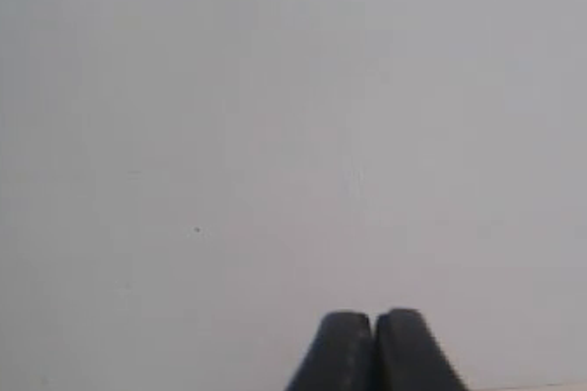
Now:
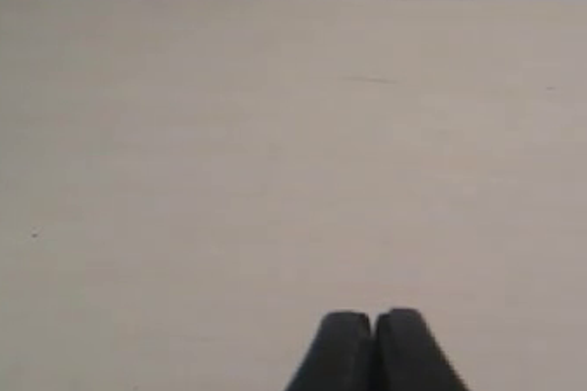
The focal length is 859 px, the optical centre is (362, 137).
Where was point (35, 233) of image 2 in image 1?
out of view
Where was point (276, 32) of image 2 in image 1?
out of view
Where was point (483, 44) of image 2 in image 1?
out of view
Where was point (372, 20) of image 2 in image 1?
out of view
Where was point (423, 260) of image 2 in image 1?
out of view
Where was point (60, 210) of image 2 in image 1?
out of view
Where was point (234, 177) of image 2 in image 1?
out of view
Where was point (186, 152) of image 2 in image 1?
out of view
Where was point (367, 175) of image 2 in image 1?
out of view
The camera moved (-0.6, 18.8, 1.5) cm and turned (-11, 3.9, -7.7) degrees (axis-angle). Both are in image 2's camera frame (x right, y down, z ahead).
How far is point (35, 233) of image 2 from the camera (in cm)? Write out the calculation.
In image 1: out of view, so can't triangulate
Depth ≈ 43.9 cm
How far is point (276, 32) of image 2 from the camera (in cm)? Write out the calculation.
In image 1: out of view, so can't triangulate
Depth ≈ 63.8 cm
